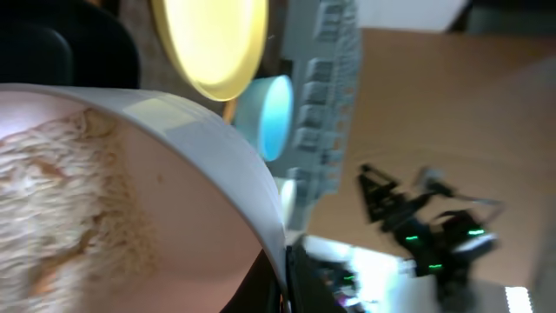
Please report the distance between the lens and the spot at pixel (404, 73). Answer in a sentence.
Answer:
The depth of the spot at pixel (404, 73) is 99.4 centimetres.
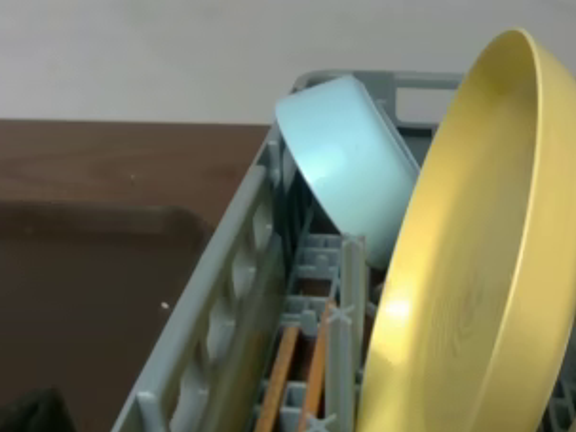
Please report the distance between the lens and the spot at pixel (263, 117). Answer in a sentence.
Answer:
The depth of the spot at pixel (263, 117) is 62.6 centimetres.
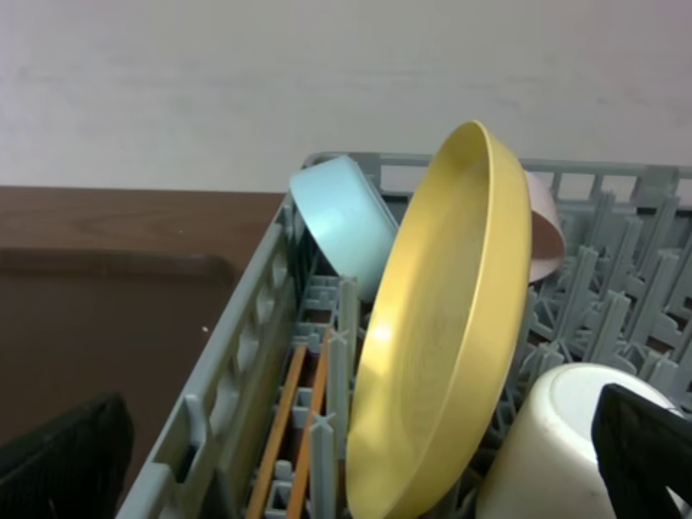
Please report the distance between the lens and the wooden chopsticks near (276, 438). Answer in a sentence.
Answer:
The depth of the wooden chopsticks near (276, 438) is 26.7 centimetres.
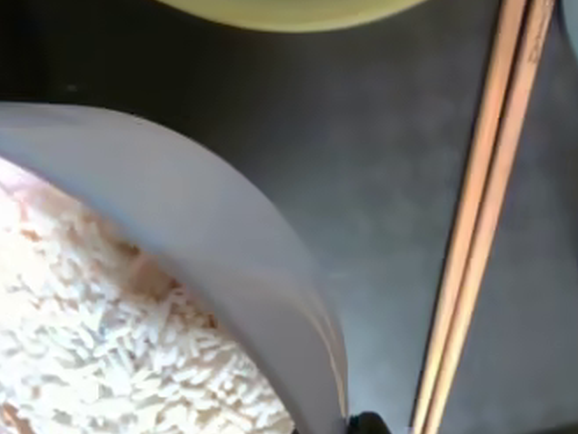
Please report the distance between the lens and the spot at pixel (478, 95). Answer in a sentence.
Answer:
The depth of the spot at pixel (478, 95) is 20.6 centimetres.
